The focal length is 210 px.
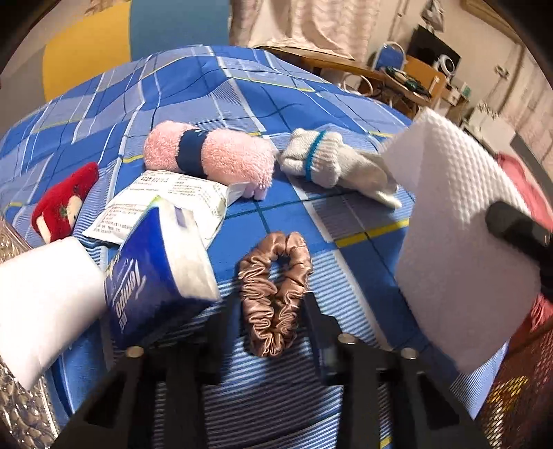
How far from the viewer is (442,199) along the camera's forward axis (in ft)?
0.270

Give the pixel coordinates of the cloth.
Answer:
(456, 242)

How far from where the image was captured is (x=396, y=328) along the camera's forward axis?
0.411ft

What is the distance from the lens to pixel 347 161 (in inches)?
6.44

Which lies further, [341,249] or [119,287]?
[341,249]

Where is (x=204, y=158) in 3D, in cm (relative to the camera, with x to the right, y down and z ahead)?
(-5.2, -6.4, 14.9)

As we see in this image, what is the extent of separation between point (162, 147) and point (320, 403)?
22.4 centimetres

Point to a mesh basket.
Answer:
(512, 408)

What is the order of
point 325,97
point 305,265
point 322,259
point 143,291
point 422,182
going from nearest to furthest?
1. point 143,291
2. point 422,182
3. point 305,265
4. point 322,259
5. point 325,97

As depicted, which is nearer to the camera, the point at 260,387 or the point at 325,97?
the point at 260,387

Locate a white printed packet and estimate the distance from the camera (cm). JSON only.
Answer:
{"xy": [172, 187], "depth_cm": 14.0}

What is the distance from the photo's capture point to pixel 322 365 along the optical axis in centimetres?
6.7

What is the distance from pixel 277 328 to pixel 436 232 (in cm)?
10.2

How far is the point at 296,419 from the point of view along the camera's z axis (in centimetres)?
9.0

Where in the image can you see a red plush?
[62, 204]

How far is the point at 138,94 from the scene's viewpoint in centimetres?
29.0

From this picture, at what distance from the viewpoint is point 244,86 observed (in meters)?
0.264

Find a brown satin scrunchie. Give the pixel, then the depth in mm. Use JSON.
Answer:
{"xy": [273, 304], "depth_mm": 117}

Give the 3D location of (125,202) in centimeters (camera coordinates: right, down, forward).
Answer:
(-11.0, -3.0, 13.2)

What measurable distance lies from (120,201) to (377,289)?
0.685ft

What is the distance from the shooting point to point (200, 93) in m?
0.285

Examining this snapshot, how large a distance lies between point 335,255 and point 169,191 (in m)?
0.130

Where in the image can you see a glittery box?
[14,397]
